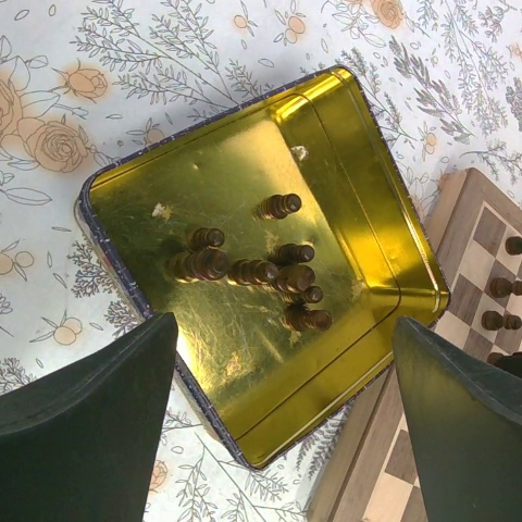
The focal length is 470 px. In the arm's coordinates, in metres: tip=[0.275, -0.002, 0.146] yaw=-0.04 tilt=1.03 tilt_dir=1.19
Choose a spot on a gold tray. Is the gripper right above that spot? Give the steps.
Gold tray: at (190, 196)
Where the gripper would land: (174, 312)
Error right in the image ≈ 0.006 m
Error up in the image ≈ 0.067 m
Image right, in the arm's axes = (cos(yaw), sin(yaw)) = (cos(-0.04), sin(-0.04)) = (0.999, -0.040)
Image up, in the arm's axes = (-sin(yaw), cos(yaw)) = (0.040, 0.999)
Move = error right × image right + error up × image up = 0.006 × (0.999, -0.040) + 0.067 × (0.040, 0.999) = (0.009, 0.067) m
Target = tip + move = (0.275, -0.002) + (0.009, 0.067) = (0.284, 0.065) m
Length of the move = √(0.009² + 0.067²) = 0.068 m
Lined up (within 0.02 m)? 0.068 ≥ 0.02, so no
